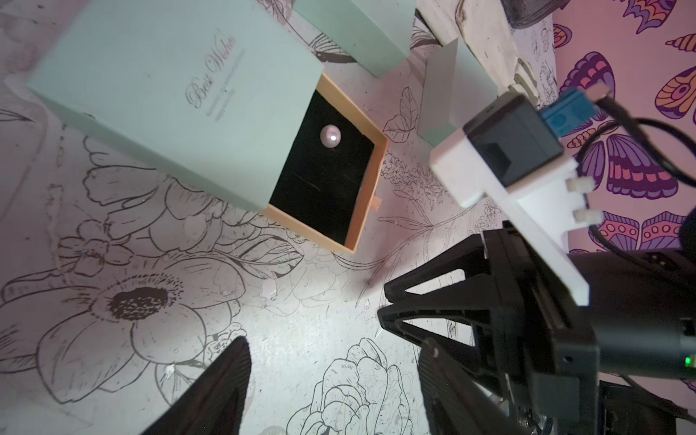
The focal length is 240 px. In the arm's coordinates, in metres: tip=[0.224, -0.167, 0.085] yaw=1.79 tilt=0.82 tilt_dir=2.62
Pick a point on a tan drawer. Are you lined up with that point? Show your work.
Tan drawer: pixel (319, 195)
Spot straight below the gripper: (264, 307)
Offset right in the image: about 0.027 m
Offset up in the image: about 0.069 m
Image right, in the arm's axes = (cos(yaw), sin(yaw)) = (cos(1.79), sin(1.79)) = (-0.217, 0.976)
Image up, in the arm's axes = (-sin(yaw), cos(yaw)) = (-0.976, -0.217)
Move = offset right * image right + offset up * image up = 0.027 * (-0.217, 0.976) + 0.069 * (-0.976, -0.217) = (-0.073, 0.011) m
Target = tip + move = (0.224, -0.167) + (-0.073, 0.011) = (0.151, -0.156) m
Distance to move = sqrt((-0.073)^2 + 0.011^2) = 0.074 m
Lined up (within 0.02 m)? 0.074 >= 0.02, so no
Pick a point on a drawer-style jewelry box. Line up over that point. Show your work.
Drawer-style jewelry box: pixel (169, 93)
Spot straight below the gripper: (264, 307)
Offset right in the image: about -0.059 m
Offset up in the image: about 0.099 m
Image right, in the arm's axes = (cos(yaw), sin(yaw)) = (cos(1.79), sin(1.79)) = (-0.217, 0.976)
Image up, in the arm's axes = (-sin(yaw), cos(yaw)) = (-0.976, -0.217)
Move = offset right * image right + offset up * image up = -0.059 * (-0.217, 0.976) + 0.099 * (-0.976, -0.217) = (-0.084, -0.079) m
Target = tip + move = (0.224, -0.167) + (-0.084, -0.079) = (0.140, -0.246) m
Distance to move = sqrt((-0.084)^2 + (-0.079)^2) = 0.115 m
Lined up to begin with (within 0.02 m)? 0.115 >= 0.02, so no
